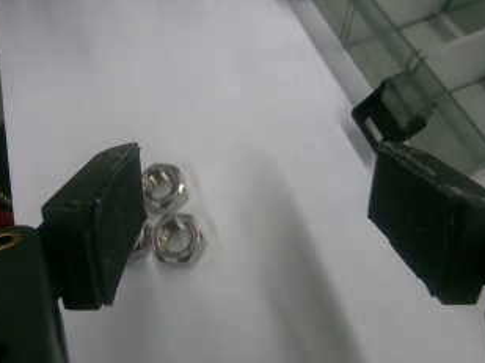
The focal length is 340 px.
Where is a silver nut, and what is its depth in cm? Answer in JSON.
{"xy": [179, 242], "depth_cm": 15.4}
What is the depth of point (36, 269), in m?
0.061
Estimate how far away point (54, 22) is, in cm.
22.2
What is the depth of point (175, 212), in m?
0.161
